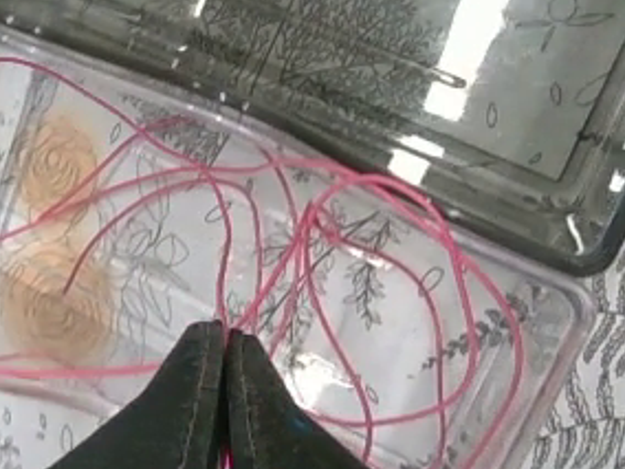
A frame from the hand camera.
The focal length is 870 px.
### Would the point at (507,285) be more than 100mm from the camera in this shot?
Yes.

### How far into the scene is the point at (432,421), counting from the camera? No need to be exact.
It's about 23cm away.

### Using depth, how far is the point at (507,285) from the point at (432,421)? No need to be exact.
Estimated: 4cm.

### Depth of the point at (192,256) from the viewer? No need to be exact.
It's about 24cm away.

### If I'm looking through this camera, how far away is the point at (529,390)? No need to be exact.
I'd estimate 22cm.

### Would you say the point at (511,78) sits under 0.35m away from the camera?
Yes.

